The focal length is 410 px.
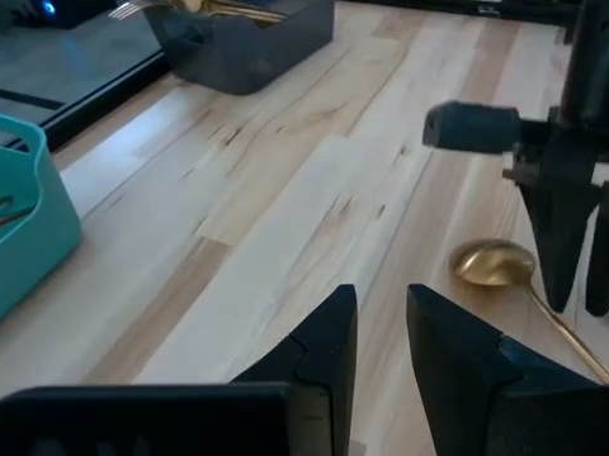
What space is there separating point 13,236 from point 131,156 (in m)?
0.146

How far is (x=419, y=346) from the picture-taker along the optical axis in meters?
0.090

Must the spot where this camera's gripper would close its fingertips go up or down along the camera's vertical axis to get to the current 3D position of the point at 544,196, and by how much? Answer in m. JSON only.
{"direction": "up", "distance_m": 0.036}

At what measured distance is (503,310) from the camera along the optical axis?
0.235m

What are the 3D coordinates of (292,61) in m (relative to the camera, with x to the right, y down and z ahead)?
(-0.012, -0.187, 0.465)

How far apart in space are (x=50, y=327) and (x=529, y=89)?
0.455m

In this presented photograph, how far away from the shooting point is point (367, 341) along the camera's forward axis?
23.3 centimetres

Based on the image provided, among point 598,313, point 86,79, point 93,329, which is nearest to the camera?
point 598,313

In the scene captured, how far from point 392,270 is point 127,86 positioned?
13.95 inches

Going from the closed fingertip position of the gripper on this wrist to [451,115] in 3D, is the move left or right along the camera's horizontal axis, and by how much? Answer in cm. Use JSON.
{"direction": "right", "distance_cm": 4.0}

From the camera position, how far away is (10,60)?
8.473 feet

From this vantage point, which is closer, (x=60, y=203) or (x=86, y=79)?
(x=60, y=203)

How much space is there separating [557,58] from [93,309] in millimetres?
510

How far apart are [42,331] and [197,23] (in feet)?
0.964

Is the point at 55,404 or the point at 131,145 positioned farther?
the point at 131,145

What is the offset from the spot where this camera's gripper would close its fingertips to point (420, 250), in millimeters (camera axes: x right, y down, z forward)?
(59, -5, 166)

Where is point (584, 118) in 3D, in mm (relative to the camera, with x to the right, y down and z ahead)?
(120, -47, 165)

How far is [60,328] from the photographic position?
26.4 cm

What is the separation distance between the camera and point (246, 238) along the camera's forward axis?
29.9cm

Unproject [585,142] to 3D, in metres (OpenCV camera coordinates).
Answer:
(0.122, -0.037, 0.167)

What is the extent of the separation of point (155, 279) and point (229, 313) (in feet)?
0.199

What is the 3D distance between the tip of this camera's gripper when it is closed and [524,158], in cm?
12.3

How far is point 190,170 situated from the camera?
14.15 inches

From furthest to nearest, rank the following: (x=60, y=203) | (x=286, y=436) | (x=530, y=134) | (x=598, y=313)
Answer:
(x=60, y=203)
(x=598, y=313)
(x=530, y=134)
(x=286, y=436)

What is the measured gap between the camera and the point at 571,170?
0.169m

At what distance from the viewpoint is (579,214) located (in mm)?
180

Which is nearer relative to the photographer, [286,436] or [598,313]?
[286,436]
